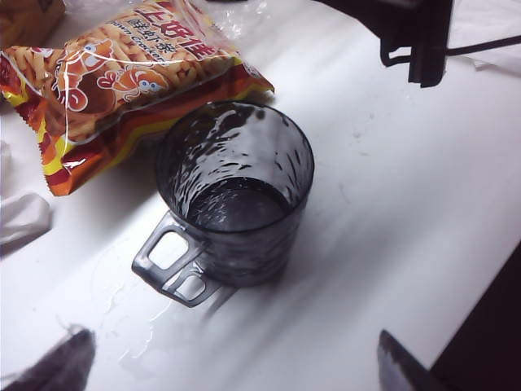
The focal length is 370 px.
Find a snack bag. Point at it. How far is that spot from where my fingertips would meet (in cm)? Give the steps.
Where the fingertips would meet: pixel (231, 344), depth ≈ 9.5 cm
Snack bag: pixel (123, 77), depth ≈ 24.2 cm
Ahead = object depth - fingertip depth = 24.2 - 9.5 = 14.7 cm
Right of the fingertips ≈ -8.5 cm
Down from the fingertips ≈ -11.5 cm
Total distance = sqrt(ahead^2 + right^2 + down^2) = sqrt(14.7^2 + (-8.5)^2 + (-11.5)^2) = 20.5 cm
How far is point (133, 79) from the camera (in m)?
0.244
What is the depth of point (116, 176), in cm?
28.2
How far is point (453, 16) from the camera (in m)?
0.377
